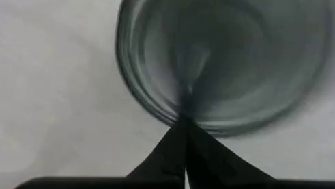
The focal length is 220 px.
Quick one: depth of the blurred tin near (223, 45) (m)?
0.127 metres from the camera.

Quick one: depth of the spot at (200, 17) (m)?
0.122 metres from the camera.

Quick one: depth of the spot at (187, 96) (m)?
0.134 metres from the camera.

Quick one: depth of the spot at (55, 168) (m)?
0.143 metres from the camera.

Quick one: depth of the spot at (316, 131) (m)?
0.139 metres from the camera.

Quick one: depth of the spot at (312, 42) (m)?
0.126 metres from the camera.

